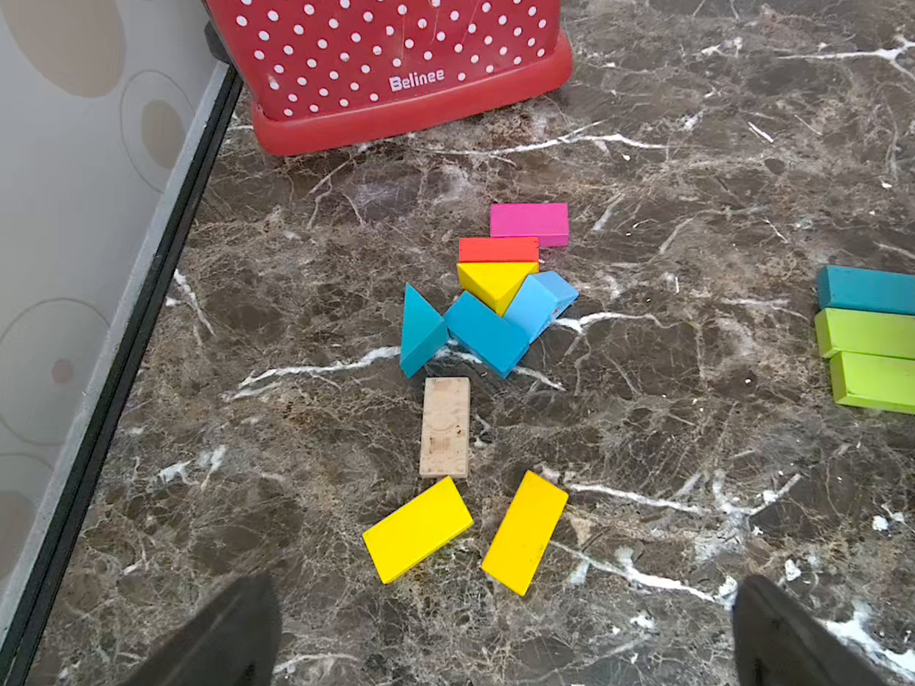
Along the gripper's pointing direction, would the pink brick near [541, 221] lie beyond a 60 cm advance? Format: JSON
Answer: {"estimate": false}
The pink brick near [541, 221]: left or right of the hand? Format: JSON
Answer: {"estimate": "right"}
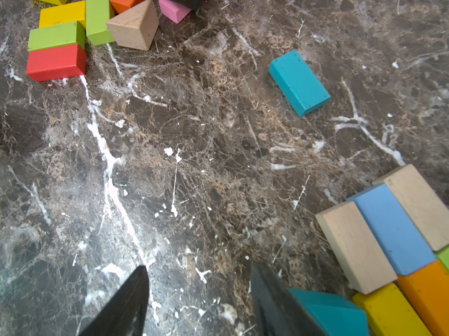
Along the gripper's pointing direction, would the green brick near [100, 12] lie beyond a 10 cm advance? Format: JSON
Answer: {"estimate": true}
The teal block near [306, 92]: left or right of the hand? Format: JSON
Answer: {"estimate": "right"}
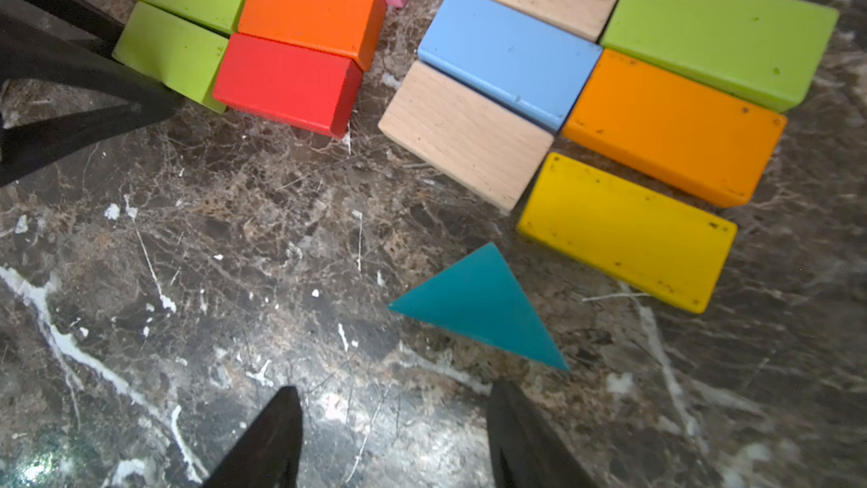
Along the gripper's pointing direction, would the marble lie beyond a 3 cm advance? Format: JSON
Answer: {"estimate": true}
The marble: left or right of the hand? Format: JSON
Answer: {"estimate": "left"}
